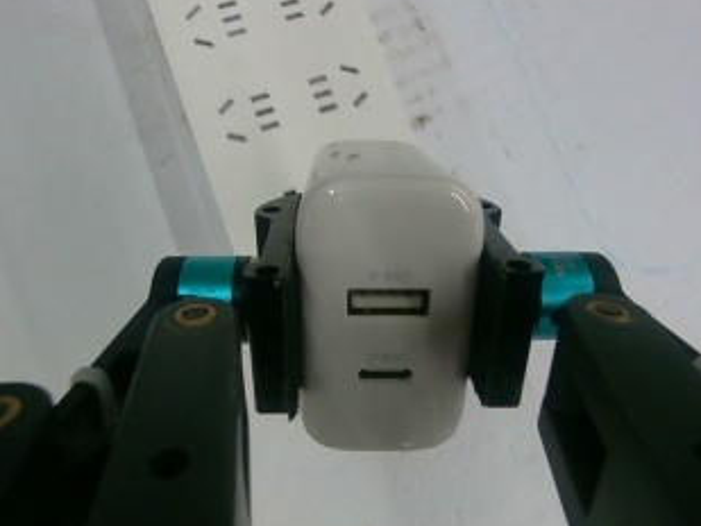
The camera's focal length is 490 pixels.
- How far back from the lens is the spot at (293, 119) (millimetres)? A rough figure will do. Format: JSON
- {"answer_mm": 200}
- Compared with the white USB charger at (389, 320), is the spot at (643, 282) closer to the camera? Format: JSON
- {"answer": false}
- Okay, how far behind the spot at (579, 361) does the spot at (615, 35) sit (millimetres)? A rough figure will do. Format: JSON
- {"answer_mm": 189}
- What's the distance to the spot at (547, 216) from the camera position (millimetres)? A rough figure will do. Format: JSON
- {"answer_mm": 244}
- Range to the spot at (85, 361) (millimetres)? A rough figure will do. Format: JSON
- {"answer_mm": 209}
